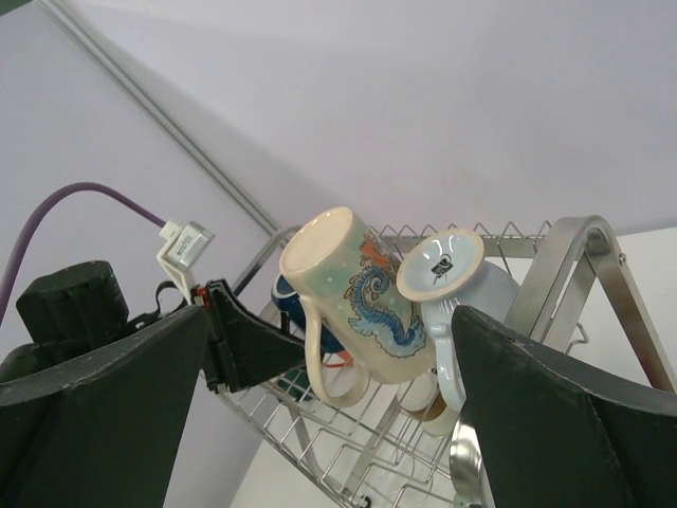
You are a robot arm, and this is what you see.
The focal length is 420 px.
(1) Tell me how far into the scene the spot at pixel (563, 130) sits, measured from the camera. Report lengths in cm. Digits only.
Solution: 63.2
(2) Tell me how far into the scene the spot at pixel (343, 34) sits, measured from the camera. Report lengths in cm. Digits only.
Solution: 64.9
(3) Tell me how far into the scene the spot at pixel (512, 474) sits, measured from the camera. Report lengths in cm. Digits only.
Solution: 10.0
